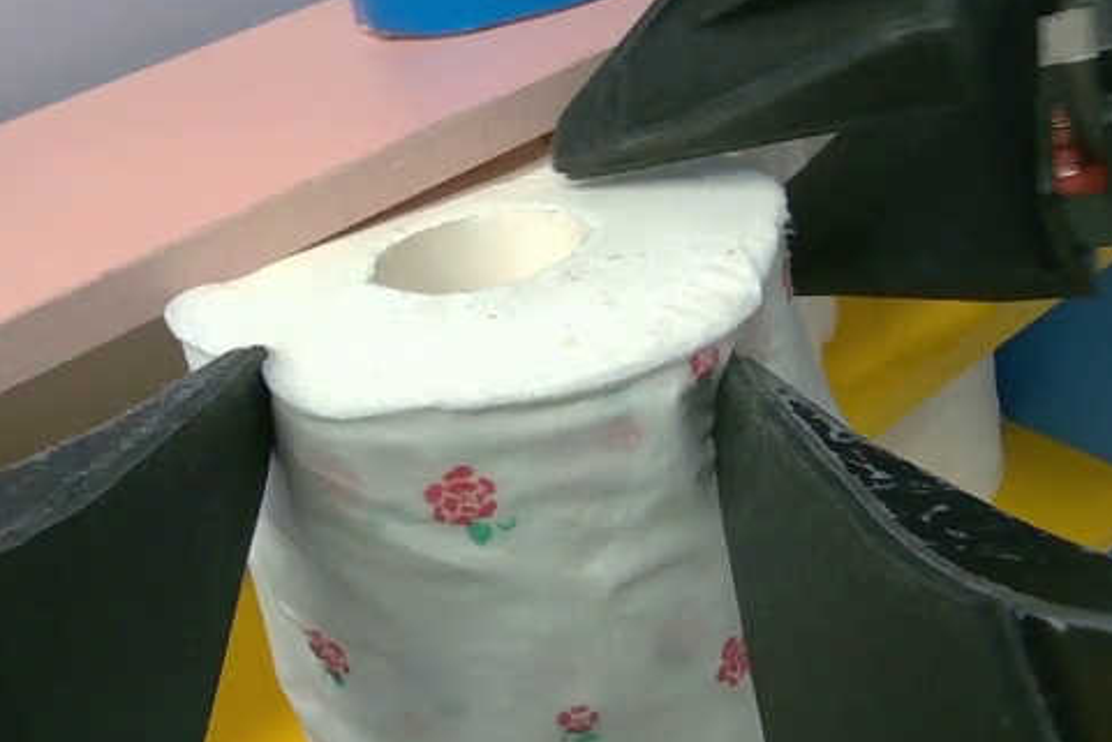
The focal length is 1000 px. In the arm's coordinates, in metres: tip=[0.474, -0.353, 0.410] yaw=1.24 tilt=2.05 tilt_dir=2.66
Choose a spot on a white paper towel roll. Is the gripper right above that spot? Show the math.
White paper towel roll: pixel (502, 336)
Where the gripper would land: (490, 372)
Offset right in the image ~ 0.004 m
Offset up in the image ~ -0.004 m
Image right, in the arm's axes = (cos(yaw), sin(yaw)) = (cos(1.24), sin(1.24)) = (0.325, 0.946)
Image up, in the arm's axes = (-sin(yaw), cos(yaw)) = (-0.946, 0.325)
Move = offset right * image right + offset up * image up = 0.004 * (0.325, 0.946) + (-0.004) * (-0.946, 0.325) = (0.005, 0.002) m
Target = tip + move = (0.474, -0.353) + (0.005, 0.002) = (0.479, -0.351) m
Length of the move = sqrt(0.005**2 + 0.002**2) = 0.005 m
Lined up (within 0.02 m)? 0.005 < 0.02, so yes
